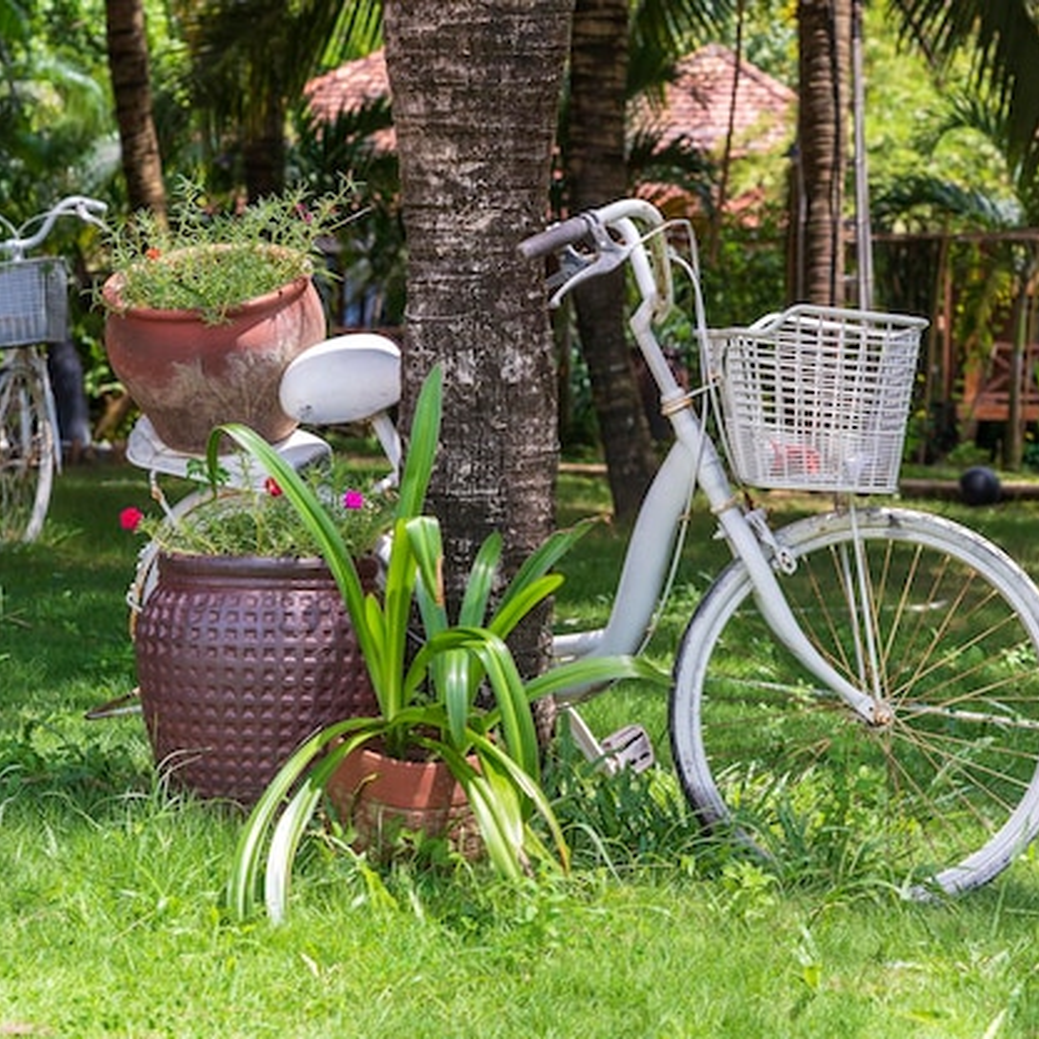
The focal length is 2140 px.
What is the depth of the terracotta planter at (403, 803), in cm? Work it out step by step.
Edge pixels: (326, 797), (470, 807)
Real size ≈ 26.9 cm
Size in the image = √((470 − 326)² + (807 − 797)²) = 144 px
Distance = focal length × real size / size in the image = 2140 × 26.9 / 144 = 399.8 cm
